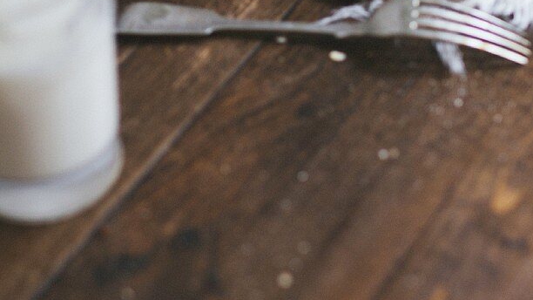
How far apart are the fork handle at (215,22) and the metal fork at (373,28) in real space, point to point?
7.1 cm
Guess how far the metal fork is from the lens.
63.3 cm
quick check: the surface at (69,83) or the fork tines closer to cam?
the surface at (69,83)
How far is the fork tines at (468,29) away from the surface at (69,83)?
19.1 cm
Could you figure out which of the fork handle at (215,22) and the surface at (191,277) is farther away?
the fork handle at (215,22)
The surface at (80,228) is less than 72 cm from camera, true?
yep
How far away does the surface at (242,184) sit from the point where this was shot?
58.4 cm
